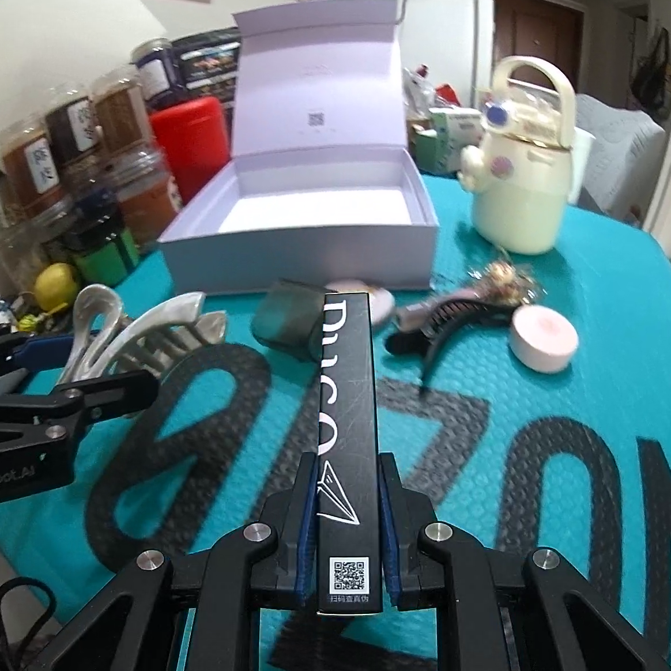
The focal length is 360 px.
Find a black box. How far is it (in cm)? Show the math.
Location: (349, 497)
Endpoints: (317, 454), (377, 453)
Span in pixels = √((377 − 317)² + (454 − 453)²) = 60 px
Actual span ≈ 1.7 cm
Depth = focal length × actual span / span in pixels = 360 × 1.7 / 60 = 10.2 cm
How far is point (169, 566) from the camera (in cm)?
6.1
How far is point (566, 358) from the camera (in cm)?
20.1
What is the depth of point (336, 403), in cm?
11.3
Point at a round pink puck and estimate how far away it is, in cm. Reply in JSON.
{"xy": [545, 338], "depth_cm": 20.6}
